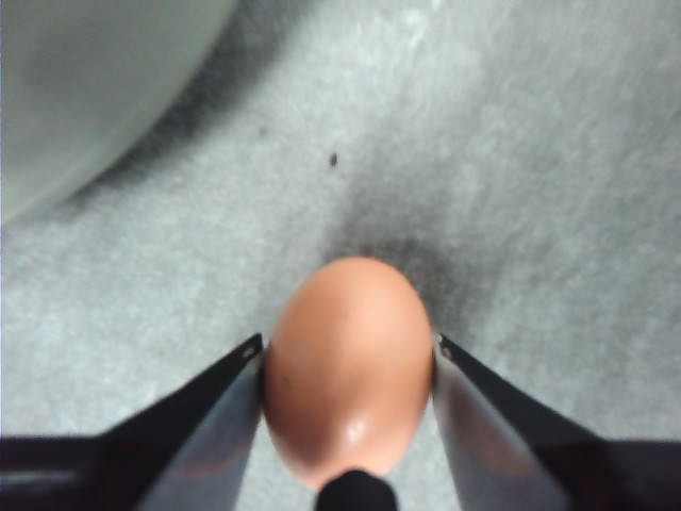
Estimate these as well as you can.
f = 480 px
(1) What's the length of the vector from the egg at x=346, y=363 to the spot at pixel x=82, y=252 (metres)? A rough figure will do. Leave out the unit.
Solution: 0.10
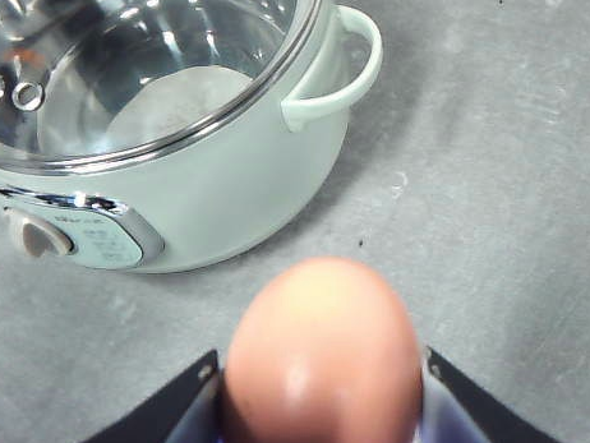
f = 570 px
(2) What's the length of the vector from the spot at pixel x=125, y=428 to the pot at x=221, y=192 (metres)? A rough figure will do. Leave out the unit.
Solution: 0.23
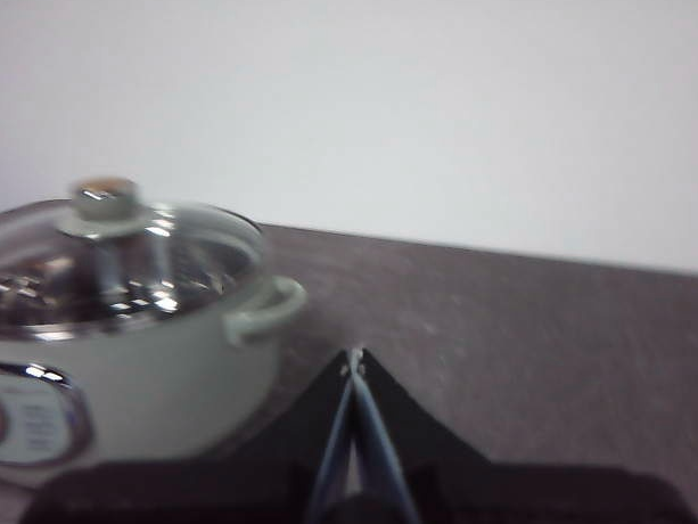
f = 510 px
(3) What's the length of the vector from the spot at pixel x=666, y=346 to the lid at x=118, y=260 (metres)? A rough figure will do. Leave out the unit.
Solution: 0.54
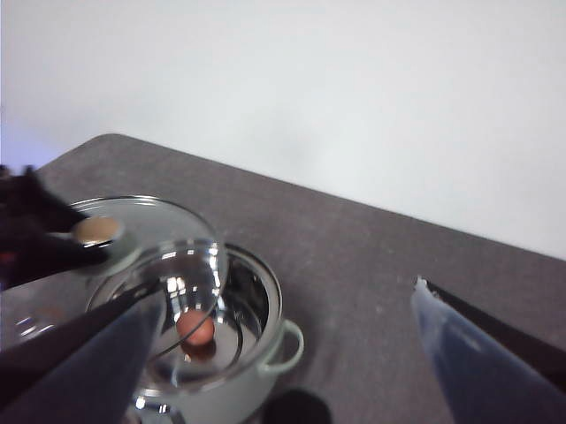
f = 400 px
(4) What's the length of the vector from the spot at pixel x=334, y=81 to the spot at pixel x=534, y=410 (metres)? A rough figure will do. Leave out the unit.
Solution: 0.75
